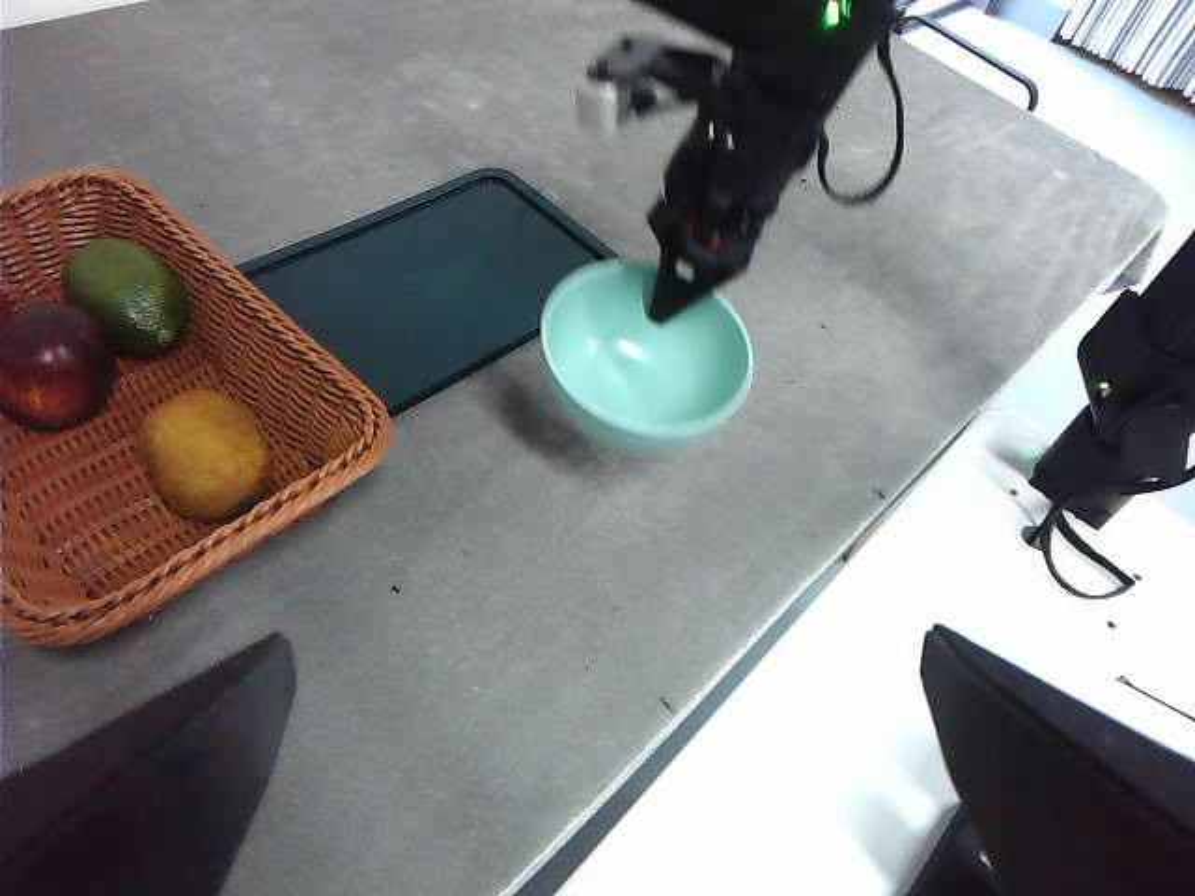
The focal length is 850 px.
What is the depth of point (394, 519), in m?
0.486
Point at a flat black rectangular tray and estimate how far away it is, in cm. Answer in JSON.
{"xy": [432, 280], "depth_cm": 61.2}
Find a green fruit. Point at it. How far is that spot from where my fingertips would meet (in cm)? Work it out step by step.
Where the fingertips would meet: at (618, 652), depth ≈ 12.3 cm
Green fruit: at (129, 297), depth ≈ 47.7 cm
Forward = object depth - fingertip depth = 47.7 - 12.3 = 35.4 cm
Right of the fingertips ≈ -27.1 cm
Down from the fingertips ≈ -11.5 cm
Total distance = √(forward² + right² + down²) = √(35.4² + (-27.1)² + (-11.5)²) = 46.0 cm
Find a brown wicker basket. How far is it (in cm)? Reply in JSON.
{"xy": [357, 439], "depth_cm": 44.7}
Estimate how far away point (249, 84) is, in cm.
72.4
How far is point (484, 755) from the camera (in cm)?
41.5
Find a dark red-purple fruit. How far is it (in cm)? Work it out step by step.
Position in the image: (51, 364)
Opposite edges: (58, 301), (58, 430)
Span in the image = 430 - 301 = 129 px
Physical span ≈ 6.8 cm
Distance = focal length × physical span / span in the image = 850 × 6.8 / 129 = 44.8 cm
